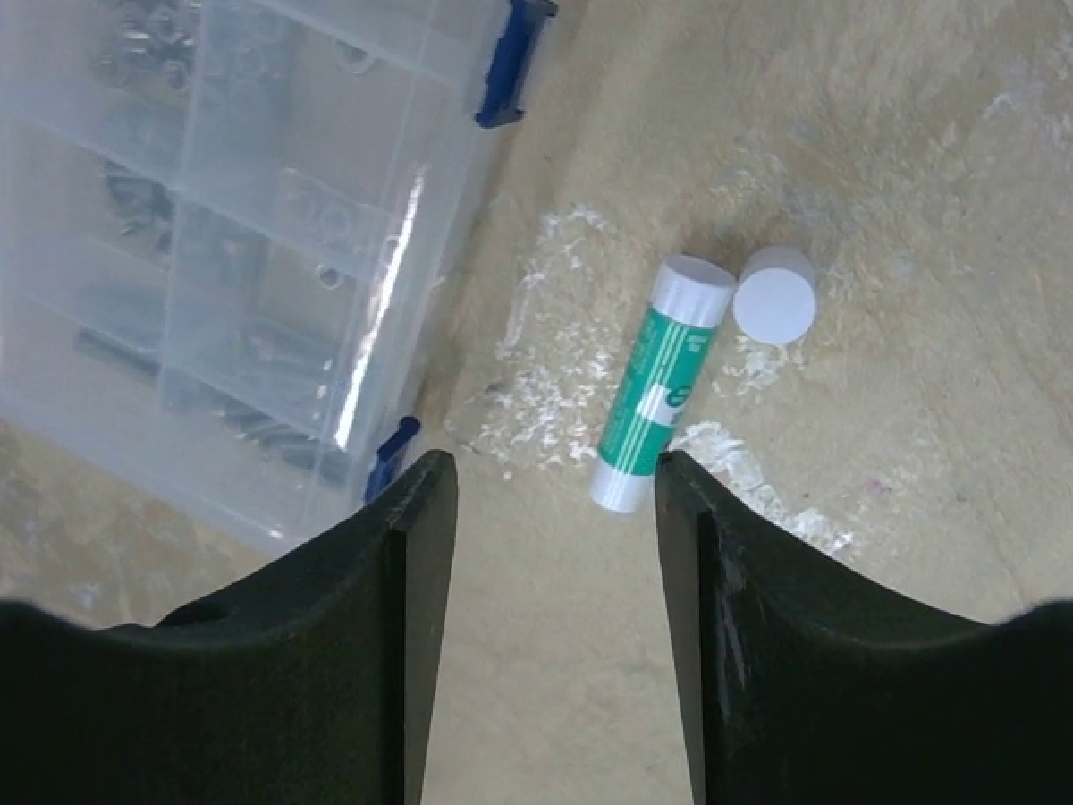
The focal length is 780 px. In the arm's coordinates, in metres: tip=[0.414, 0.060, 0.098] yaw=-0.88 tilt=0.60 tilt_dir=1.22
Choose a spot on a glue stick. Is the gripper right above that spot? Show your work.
Glue stick: at (692, 285)
Where the gripper would land: (635, 412)
Gap right in the image: about 0.014 m
Gap up in the image: about 0.036 m
Image right, in the arm's axes = (cos(yaw), sin(yaw)) = (cos(-0.88), sin(-0.88)) = (0.637, -0.771)
Image up, in the arm's axes = (-sin(yaw), cos(yaw)) = (0.771, 0.637)
Move = gap right * image right + gap up * image up = 0.014 * (0.637, -0.771) + 0.036 * (0.771, 0.637) = (0.037, 0.012) m
New position = tip + move = (0.414, 0.060) + (0.037, 0.012) = (0.451, 0.072) m
Distance to move = sqrt(0.037^2 + 0.012^2) = 0.039 m
Lined up (within 0.02 m)? 0.039 >= 0.02, so no
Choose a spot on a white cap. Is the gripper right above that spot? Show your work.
White cap: at (778, 294)
Where the gripper would land: (635, 412)
Gap right in the image: about 0.034 m
Gap up in the image: about 0.035 m
Image right, in the arm's axes = (cos(yaw), sin(yaw)) = (cos(-0.88), sin(-0.88)) = (0.637, -0.771)
Image up, in the arm's axes = (-sin(yaw), cos(yaw)) = (0.771, 0.637)
Move = gap right * image right + gap up * image up = 0.034 * (0.637, -0.771) + 0.035 * (0.771, 0.637) = (0.049, -0.004) m
New position = tip + move = (0.414, 0.060) + (0.049, -0.004) = (0.463, 0.056) m
Distance to move = sqrt(0.049^2 + (-0.004)^2) = 0.049 m
Lined up (within 0.02 m)? 0.049 >= 0.02, so no
